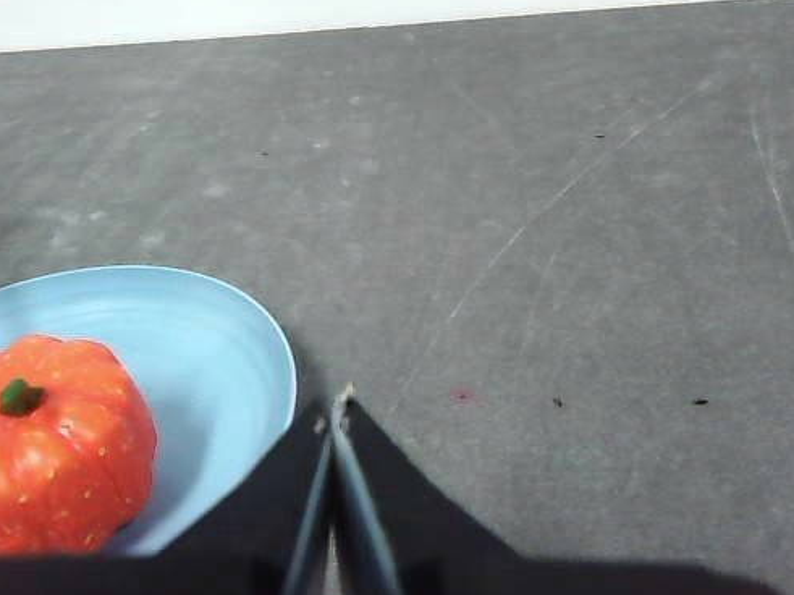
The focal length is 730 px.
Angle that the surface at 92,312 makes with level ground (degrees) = 39
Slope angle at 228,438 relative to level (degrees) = 6
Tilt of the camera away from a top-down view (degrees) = 53
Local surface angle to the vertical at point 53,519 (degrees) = 5
